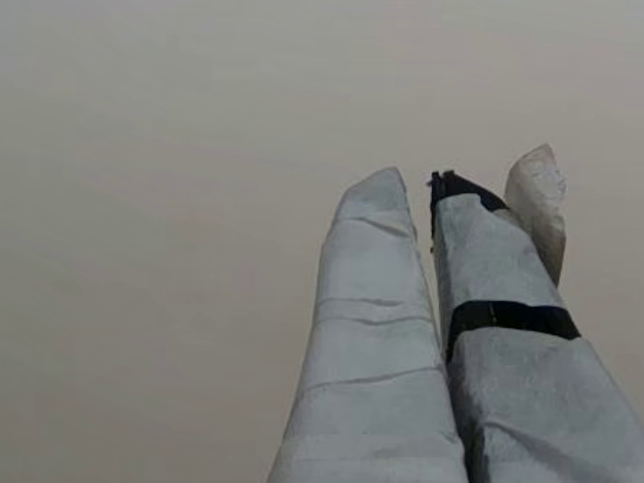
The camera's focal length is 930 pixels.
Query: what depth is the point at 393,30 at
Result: 14.6 inches
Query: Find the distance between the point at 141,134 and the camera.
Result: 13.3 inches
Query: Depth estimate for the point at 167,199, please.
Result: 12.5 inches
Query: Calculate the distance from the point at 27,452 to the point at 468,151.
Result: 6.9 inches
